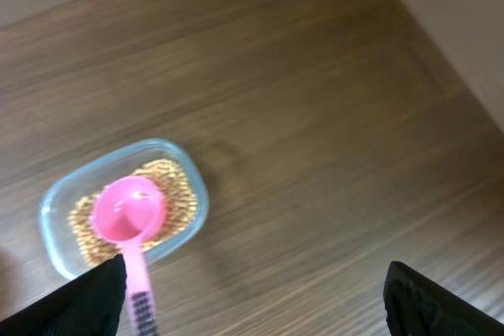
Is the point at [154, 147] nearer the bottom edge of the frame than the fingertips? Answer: no
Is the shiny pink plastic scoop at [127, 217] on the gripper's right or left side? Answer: left
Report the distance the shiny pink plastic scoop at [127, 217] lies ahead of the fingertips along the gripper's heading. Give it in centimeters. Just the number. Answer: 21.2
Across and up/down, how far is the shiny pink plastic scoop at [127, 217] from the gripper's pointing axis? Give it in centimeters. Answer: 14.0 to the left / 12.7 down
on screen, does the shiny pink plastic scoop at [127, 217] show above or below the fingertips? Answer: above
